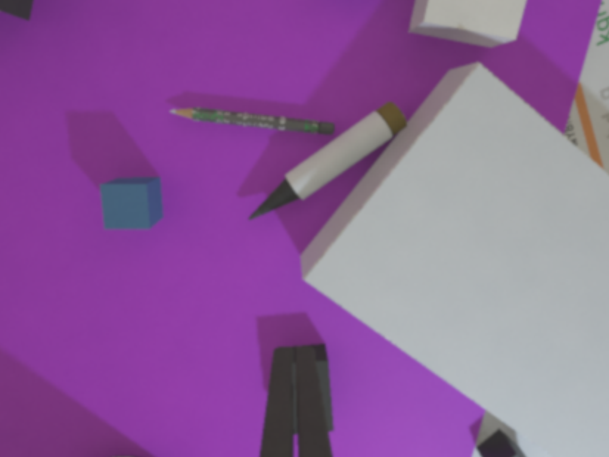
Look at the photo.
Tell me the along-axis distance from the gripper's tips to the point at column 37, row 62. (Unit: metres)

About 0.121 m.

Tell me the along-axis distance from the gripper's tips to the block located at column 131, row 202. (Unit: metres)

About 0.097 m.

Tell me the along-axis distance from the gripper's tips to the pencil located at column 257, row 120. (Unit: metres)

About 0.115 m.

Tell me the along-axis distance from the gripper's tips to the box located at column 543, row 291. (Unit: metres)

About 0.087 m.

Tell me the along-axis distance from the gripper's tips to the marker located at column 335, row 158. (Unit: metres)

About 0.105 m.

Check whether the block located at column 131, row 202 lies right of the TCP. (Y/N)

N.

